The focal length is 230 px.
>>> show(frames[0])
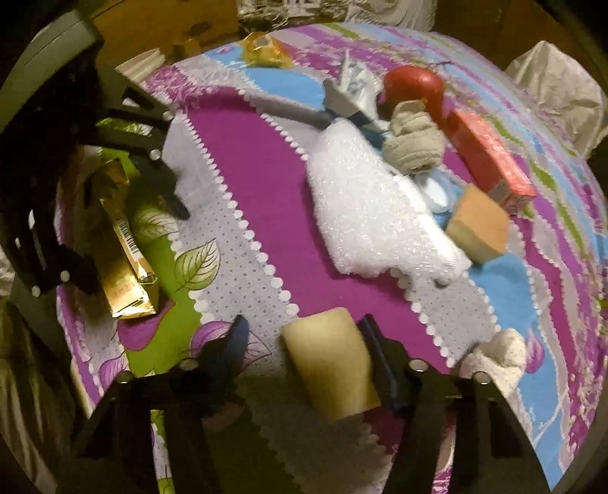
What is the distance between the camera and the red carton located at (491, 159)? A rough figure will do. 169 millimeters
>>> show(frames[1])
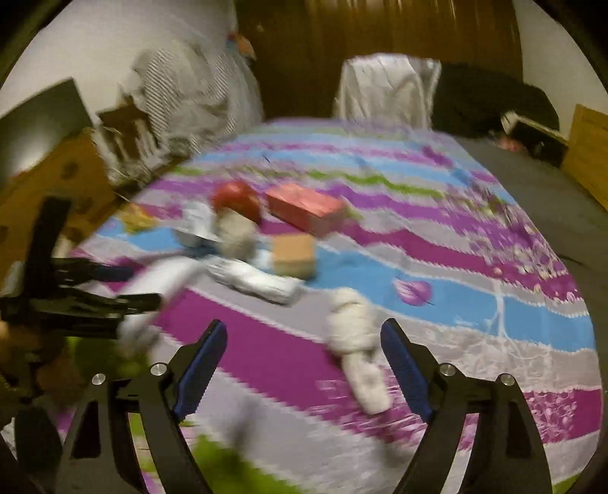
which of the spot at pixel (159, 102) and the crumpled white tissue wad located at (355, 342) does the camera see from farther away The spot at pixel (159, 102)
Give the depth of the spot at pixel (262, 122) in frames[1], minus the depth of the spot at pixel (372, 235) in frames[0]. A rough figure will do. 1847 millimeters
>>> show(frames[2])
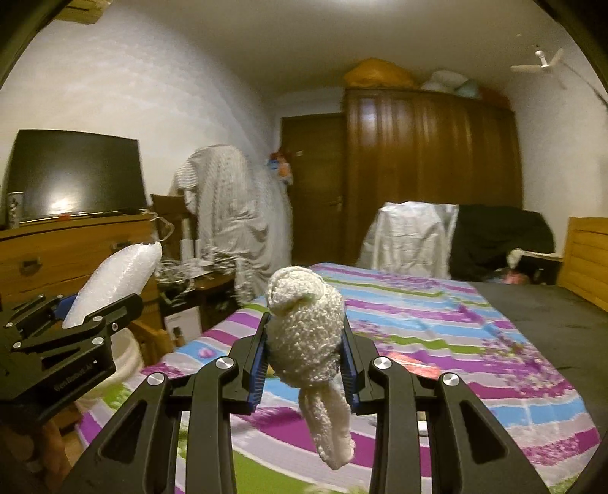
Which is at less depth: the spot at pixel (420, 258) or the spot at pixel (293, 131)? The spot at pixel (420, 258)
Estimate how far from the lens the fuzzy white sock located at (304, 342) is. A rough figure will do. 88 millimeters
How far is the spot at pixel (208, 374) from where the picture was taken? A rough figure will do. 70 millimeters
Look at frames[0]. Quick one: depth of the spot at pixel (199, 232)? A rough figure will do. 155 millimeters
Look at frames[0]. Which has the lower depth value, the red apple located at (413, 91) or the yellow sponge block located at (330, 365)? The yellow sponge block
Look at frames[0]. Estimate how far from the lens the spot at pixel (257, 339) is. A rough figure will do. 130 millimeters
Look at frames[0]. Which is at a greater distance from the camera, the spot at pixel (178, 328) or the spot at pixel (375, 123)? The spot at pixel (375, 123)
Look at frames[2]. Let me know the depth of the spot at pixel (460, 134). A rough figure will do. 1628 millimeters
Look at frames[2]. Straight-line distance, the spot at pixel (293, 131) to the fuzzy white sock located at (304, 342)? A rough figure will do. 3092 millimeters
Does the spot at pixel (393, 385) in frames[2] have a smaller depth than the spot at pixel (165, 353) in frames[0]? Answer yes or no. Yes
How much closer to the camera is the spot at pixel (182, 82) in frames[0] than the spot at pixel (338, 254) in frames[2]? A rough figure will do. 2481 millimeters
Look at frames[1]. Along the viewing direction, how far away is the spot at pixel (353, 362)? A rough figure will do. 145 millimeters
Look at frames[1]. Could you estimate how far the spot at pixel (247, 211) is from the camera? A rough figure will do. 312 millimeters
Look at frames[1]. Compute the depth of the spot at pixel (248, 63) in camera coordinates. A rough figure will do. 1698 millimeters
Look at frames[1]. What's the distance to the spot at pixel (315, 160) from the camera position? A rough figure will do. 534 millimeters
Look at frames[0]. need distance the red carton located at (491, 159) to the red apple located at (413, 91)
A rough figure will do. 108 millimeters
